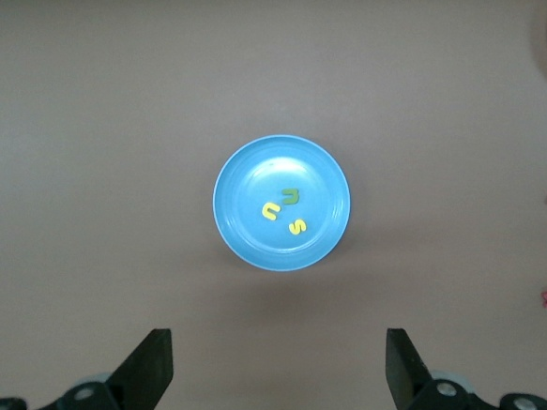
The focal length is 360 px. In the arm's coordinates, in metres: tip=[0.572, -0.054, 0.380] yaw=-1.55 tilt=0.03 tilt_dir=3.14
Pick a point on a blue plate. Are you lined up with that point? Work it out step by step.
Blue plate: at (286, 172)
Going straight down, the gripper lands at: (296, 211)
Error right in the picture ≈ -0.014 m
Error up in the picture ≈ 0.059 m
Picture right, in the arm's axes = (cos(yaw), sin(yaw)) = (cos(-1.55), sin(-1.55)) = (0.021, -1.000)
Picture up, in the arm's axes = (-sin(yaw), cos(yaw)) = (1.000, 0.021)
Move = error right * picture right + error up * picture up = -0.014 * (0.021, -1.000) + 0.059 * (1.000, 0.021) = (0.059, 0.015) m
Target = tip + move = (0.572, -0.054) + (0.059, 0.015) = (0.631, -0.039) m
Distance to move = sqrt(0.059^2 + 0.015^2) = 0.061 m
Lined up (within 0.02 m)? 0.061 >= 0.02, so no
